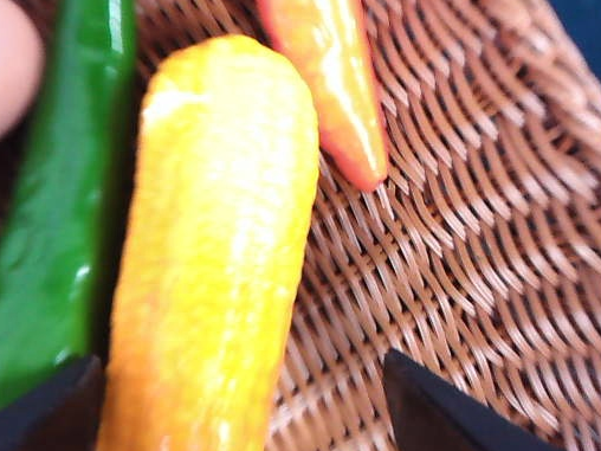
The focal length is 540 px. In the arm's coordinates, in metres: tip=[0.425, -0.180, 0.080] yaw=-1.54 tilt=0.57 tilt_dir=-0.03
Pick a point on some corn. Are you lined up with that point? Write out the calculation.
Corn: at (213, 272)
Spot straight below the gripper: (248, 366)
Gap right in the picture ≈ -0.008 m
Gap up in the picture ≈ 0.020 m
Picture right, in the arm's axes = (cos(yaw), sin(yaw)) = (cos(-1.54), sin(-1.54)) = (0.031, -1.000)
Picture up, in the arm's axes = (-sin(yaw), cos(yaw)) = (1.000, 0.031)
Move = gap right × picture right + gap up × picture up = -0.008 × (0.031, -1.000) + 0.020 × (1.000, 0.031) = (0.020, 0.009) m
Target = tip + move = (0.425, -0.180) + (0.020, 0.009) = (0.445, -0.171) m
Length of the move = √(0.020² + 0.009²) = 0.022 m
Lined up (within 0.02 m)? 0.022 ≥ 0.02, so no
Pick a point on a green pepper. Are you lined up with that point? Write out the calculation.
Green pepper: at (58, 213)
Spot straight below the gripper: (248, 366)
Gap right in the picture ≈ -0.046 m
Gap up in the picture ≈ 0.036 m
Picture right, in the arm's axes = (cos(yaw), sin(yaw)) = (cos(-1.54), sin(-1.54)) = (0.031, -1.000)
Picture up, in the arm's axes = (-sin(yaw), cos(yaw)) = (1.000, 0.031)
Move = gap right × picture right + gap up × picture up = -0.046 × (0.031, -1.000) + 0.036 × (1.000, 0.031) = (0.035, 0.047) m
Target = tip + move = (0.425, -0.180) + (0.035, 0.047) = (0.460, -0.133) m
Length of the move = √(0.035² + 0.047²) = 0.059 m
Lined up (within 0.02 m)? 0.059 ≥ 0.02, so no
